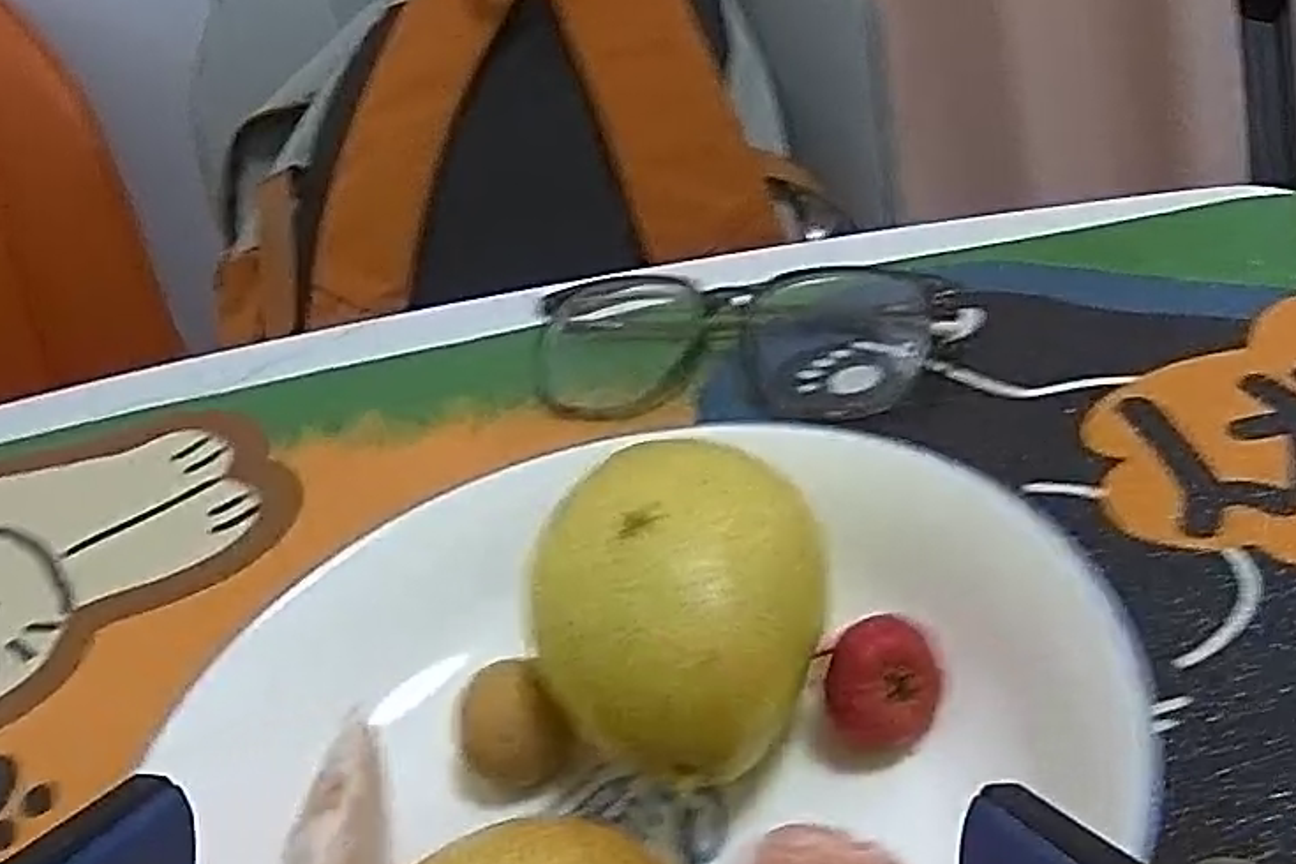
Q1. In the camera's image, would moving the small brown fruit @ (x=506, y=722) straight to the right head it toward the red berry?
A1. Yes

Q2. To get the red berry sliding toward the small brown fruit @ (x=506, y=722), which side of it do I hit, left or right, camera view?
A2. Right

